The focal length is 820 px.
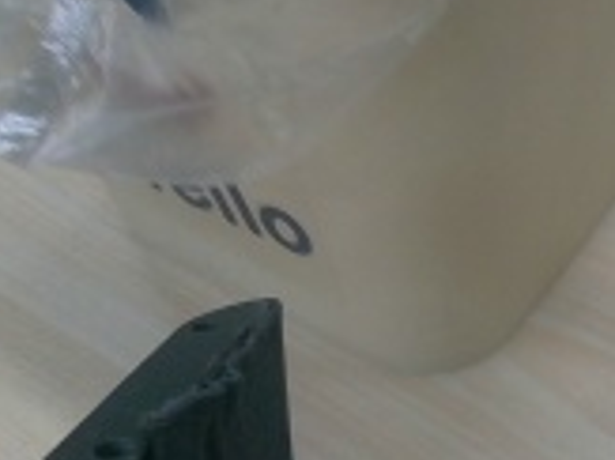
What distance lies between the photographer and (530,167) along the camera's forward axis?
0.178m

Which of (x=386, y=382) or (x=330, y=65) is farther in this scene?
(x=386, y=382)

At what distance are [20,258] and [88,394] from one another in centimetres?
6.2

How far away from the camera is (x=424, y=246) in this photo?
0.589 feet

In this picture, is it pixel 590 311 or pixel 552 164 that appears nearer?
pixel 552 164

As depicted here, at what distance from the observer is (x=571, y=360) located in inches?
8.20

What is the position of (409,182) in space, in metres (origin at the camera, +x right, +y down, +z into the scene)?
(0.021, -0.009, 0.165)

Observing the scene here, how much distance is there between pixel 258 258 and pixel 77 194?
99 millimetres

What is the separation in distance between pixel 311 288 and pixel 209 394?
134 mm

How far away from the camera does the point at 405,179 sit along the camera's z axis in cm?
16.4

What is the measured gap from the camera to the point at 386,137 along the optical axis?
0.509 ft

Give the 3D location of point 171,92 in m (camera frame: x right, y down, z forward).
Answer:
(-0.024, -0.025, 0.164)

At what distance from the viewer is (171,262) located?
0.264 m

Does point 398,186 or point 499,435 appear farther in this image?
point 499,435

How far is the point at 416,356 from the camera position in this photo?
210mm

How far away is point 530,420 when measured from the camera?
199mm

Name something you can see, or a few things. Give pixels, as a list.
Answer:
- clear plastic bag [243,13]

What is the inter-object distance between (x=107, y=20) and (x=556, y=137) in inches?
3.76
